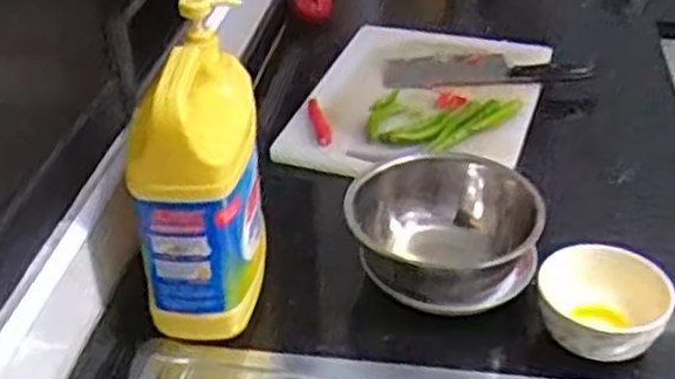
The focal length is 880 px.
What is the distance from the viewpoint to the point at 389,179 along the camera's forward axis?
3.192 ft

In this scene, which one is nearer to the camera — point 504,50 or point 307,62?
point 504,50

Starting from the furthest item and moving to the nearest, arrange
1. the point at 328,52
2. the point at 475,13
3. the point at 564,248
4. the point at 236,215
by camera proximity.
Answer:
the point at 475,13 > the point at 328,52 > the point at 564,248 > the point at 236,215

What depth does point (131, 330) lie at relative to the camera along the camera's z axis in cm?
86.1

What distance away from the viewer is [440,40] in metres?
1.32

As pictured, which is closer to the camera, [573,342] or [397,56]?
[573,342]

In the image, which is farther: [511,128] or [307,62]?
[307,62]

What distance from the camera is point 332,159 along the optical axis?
3.624 feet

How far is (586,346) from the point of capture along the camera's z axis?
79.1 centimetres

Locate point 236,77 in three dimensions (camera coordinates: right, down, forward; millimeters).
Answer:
(-95, -105, 817)

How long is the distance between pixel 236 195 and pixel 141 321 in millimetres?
191

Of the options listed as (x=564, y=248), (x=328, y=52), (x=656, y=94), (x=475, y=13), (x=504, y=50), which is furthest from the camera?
(x=475, y=13)

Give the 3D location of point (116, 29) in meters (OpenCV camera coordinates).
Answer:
(-0.218, -0.158, 0.857)

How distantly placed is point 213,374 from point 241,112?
0.25 meters

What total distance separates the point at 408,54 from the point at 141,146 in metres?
0.69

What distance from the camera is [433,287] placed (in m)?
0.87

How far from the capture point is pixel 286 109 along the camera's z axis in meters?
1.50

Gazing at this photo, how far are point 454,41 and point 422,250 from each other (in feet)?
1.53

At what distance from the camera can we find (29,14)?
0.92 metres

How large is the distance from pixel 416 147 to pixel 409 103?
10.6 cm

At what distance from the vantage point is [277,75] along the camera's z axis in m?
1.47

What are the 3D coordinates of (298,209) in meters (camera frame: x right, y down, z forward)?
(-0.055, 0.029, 1.229)

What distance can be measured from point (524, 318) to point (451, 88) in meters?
0.37
